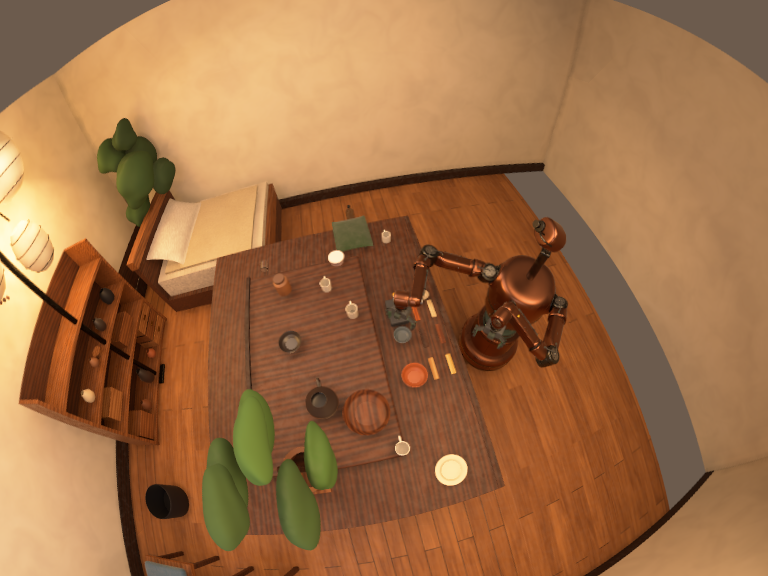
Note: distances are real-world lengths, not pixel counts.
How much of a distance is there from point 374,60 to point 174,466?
4.34 m

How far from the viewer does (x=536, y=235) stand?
1249 millimetres

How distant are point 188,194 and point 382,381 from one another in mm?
3297

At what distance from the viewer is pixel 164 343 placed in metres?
2.68

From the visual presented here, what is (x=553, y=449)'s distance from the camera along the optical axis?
79.84 inches

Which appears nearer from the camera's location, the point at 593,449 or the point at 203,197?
the point at 593,449

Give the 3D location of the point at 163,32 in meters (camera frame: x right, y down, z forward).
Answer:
(-2.020, -2.340, 1.528)

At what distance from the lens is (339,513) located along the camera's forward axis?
130.9 centimetres

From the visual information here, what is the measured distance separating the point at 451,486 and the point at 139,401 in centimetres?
301.6

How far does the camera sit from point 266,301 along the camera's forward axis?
200.8 cm

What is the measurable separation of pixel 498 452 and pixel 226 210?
349.9cm

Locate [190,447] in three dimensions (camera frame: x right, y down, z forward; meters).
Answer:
(-1.759, 1.450, 2.101)

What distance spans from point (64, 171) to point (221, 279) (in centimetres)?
226.0

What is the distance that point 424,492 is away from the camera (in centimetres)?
136.5

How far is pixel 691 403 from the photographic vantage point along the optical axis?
1905 millimetres

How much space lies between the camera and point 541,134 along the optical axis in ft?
11.62

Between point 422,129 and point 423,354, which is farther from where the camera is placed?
point 422,129

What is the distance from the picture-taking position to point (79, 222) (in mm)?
1933

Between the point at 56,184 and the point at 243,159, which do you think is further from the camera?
the point at 243,159

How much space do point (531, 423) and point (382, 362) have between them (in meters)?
1.50

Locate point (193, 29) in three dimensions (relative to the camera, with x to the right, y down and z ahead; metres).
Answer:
(-1.729, -2.346, 1.641)
